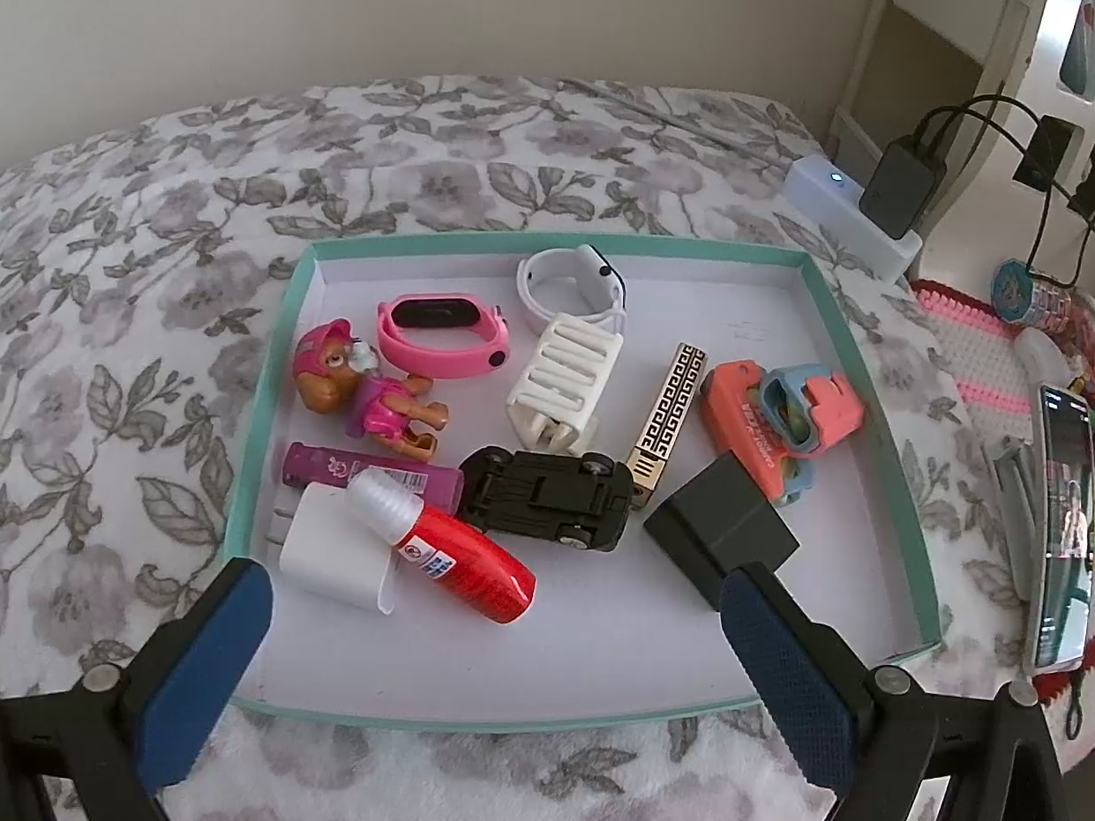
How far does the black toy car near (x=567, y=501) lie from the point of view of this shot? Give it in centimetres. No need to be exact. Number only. 19
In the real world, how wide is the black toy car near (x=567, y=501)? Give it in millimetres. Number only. 33
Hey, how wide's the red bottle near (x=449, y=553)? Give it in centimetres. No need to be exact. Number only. 2
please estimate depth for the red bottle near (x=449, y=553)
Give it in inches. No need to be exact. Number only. 7
